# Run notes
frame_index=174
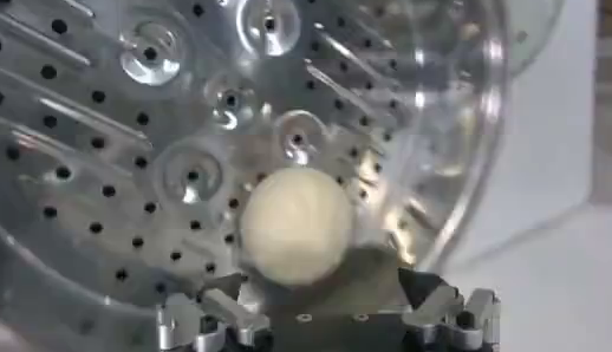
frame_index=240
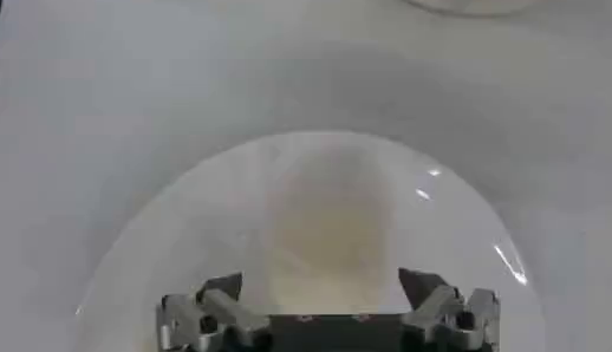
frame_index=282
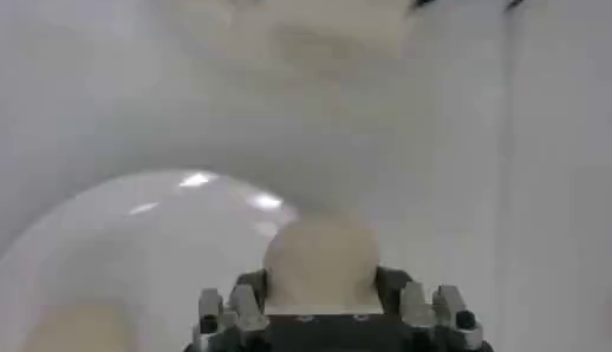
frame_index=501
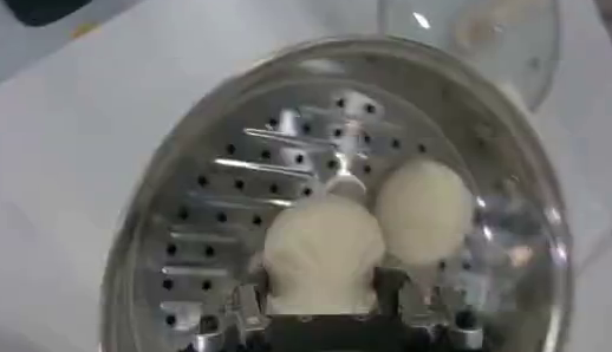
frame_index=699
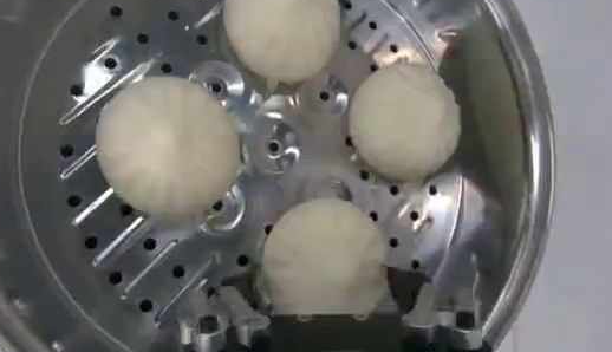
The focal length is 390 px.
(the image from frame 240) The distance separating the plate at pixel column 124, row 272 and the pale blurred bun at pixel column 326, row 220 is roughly 13 centimeters.
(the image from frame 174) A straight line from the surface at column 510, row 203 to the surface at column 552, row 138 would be 11 centimeters long.
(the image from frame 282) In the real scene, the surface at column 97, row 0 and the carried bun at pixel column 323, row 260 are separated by 29 centimeters, point to point.
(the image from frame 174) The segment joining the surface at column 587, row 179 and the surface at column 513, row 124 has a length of 19 centimeters.
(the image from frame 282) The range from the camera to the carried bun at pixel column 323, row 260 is 19 centimeters.
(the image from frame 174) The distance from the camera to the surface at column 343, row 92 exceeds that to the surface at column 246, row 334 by 12 centimeters.
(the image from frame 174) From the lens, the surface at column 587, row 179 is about 59 centimeters away.
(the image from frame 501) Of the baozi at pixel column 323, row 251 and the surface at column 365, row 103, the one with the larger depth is the surface at column 365, row 103.
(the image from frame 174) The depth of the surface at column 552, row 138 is 54 centimeters.
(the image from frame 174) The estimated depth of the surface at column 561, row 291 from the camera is 47 centimeters.
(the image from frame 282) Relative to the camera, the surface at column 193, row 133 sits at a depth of 33 centimeters.
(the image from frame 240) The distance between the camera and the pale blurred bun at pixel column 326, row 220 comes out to 26 centimeters.
